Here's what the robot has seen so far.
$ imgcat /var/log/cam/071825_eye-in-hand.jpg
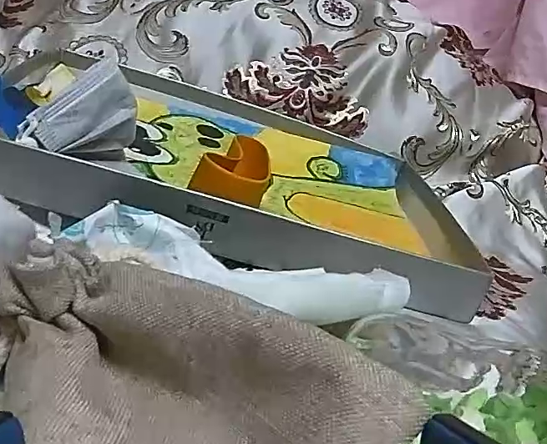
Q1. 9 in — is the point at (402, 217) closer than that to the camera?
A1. No.

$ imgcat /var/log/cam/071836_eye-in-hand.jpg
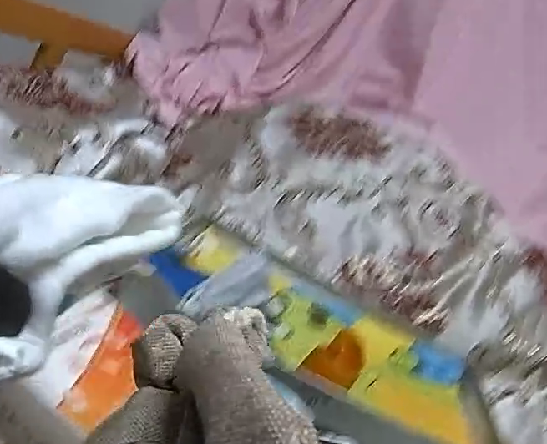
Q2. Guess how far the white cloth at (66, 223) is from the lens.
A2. 6.7 in.

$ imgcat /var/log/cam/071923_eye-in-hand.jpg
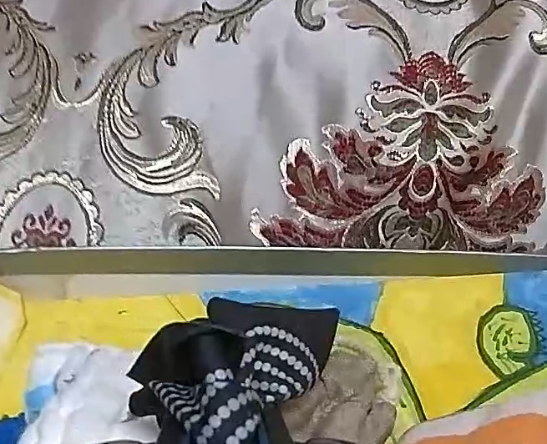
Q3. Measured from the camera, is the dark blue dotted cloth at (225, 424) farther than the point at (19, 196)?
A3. No.

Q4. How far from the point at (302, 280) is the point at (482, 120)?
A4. 5.6 in.

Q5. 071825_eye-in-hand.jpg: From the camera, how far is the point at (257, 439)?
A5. 6.1 in.

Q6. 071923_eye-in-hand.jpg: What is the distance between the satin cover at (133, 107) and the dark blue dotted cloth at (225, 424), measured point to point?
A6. 9.8 in.

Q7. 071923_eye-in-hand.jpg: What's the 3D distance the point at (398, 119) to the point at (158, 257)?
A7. 6.1 in.

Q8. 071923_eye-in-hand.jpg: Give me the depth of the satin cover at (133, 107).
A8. 13.0 in.

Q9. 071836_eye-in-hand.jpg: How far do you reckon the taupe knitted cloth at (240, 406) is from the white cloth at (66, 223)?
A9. 3.7 in.

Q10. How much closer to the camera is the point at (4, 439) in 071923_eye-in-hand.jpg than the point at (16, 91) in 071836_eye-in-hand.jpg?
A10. 14.5 in.

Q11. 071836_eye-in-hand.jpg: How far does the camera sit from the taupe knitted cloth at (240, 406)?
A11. 3.8 in.

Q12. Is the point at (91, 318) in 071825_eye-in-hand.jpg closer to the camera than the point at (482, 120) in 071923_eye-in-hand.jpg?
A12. Yes.

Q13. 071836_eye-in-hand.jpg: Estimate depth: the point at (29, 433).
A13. 10.2 in.

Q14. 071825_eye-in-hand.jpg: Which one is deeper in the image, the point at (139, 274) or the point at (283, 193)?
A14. The point at (283, 193).

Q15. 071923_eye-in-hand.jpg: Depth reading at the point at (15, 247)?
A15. 11.1 in.

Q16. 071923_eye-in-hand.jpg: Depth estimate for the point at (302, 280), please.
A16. 12.1 in.

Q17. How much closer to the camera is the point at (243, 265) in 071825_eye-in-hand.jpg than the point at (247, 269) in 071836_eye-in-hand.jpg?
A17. 6.8 in.

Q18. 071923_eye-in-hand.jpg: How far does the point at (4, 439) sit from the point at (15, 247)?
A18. 3.8 in.

